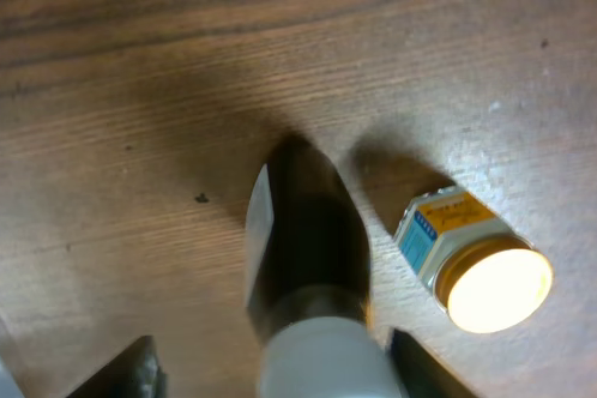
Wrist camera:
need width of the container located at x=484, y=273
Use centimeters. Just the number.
3.8
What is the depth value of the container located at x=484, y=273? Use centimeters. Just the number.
13.7
